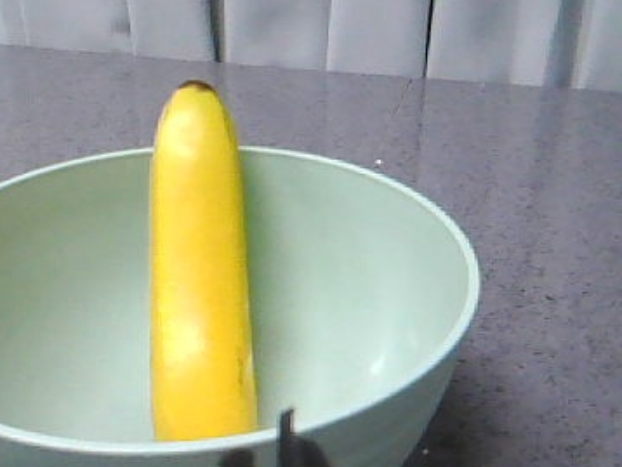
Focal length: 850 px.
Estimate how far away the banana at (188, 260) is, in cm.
33.6
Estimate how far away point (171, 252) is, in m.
0.34
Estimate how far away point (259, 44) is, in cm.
81.0
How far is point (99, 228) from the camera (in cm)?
37.7
